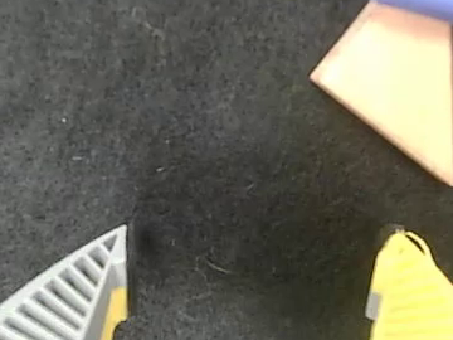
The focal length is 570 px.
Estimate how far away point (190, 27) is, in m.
0.115
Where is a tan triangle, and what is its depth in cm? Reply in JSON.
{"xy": [402, 95], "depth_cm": 11.2}
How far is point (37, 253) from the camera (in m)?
0.131
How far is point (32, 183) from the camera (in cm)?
12.6
